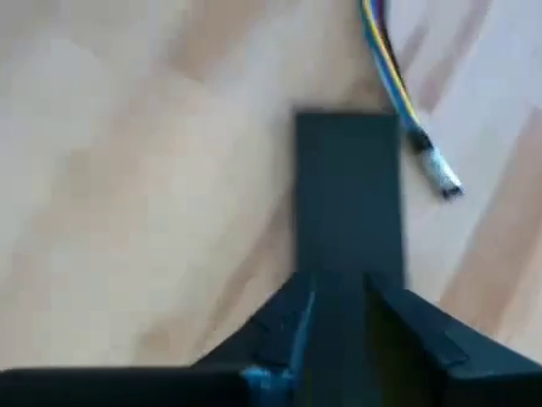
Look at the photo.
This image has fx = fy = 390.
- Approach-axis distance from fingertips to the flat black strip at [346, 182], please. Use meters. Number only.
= 0.073
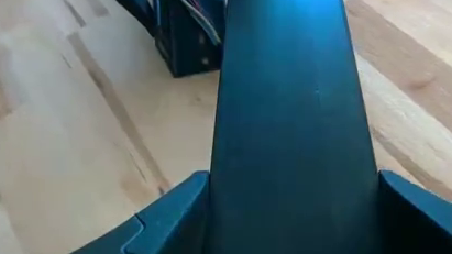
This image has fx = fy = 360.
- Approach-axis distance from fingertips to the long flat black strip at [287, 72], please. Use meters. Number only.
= 0.020
